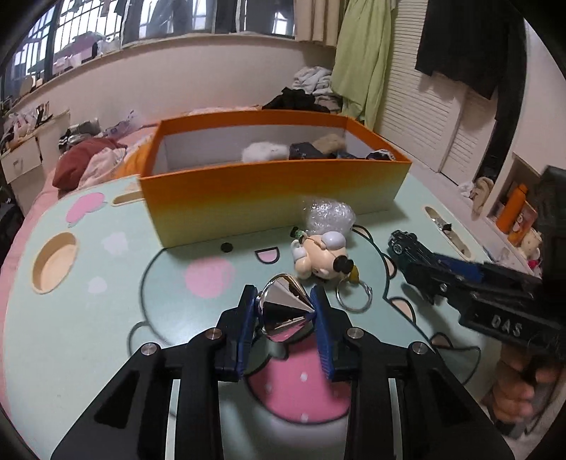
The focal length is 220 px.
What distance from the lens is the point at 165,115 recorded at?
106.0cm

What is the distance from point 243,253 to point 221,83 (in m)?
1.357

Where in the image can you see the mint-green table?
(88, 318)

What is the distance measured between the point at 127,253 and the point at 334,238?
0.167m

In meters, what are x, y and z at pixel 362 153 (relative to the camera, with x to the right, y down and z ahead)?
(0.103, -0.108, 0.252)

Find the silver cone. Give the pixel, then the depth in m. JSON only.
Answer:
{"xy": [284, 310], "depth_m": 0.101}

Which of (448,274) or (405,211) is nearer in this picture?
(448,274)

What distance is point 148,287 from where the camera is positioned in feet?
0.440

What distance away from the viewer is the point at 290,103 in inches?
42.97

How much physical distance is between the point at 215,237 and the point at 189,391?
0.136 meters

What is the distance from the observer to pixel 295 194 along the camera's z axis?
0.165m

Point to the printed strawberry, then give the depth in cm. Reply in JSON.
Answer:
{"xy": [301, 386], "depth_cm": 10.5}

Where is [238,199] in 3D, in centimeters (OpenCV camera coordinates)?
(-3.0, -2.7, 14.9)

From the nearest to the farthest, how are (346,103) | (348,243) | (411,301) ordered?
(411,301) < (348,243) < (346,103)

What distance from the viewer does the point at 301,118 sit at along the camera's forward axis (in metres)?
0.242

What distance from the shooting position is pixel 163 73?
86.9 centimetres

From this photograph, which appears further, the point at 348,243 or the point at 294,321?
the point at 348,243

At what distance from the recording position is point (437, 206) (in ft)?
0.864

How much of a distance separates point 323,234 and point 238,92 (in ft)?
4.546

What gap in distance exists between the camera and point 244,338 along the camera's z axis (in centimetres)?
7.6
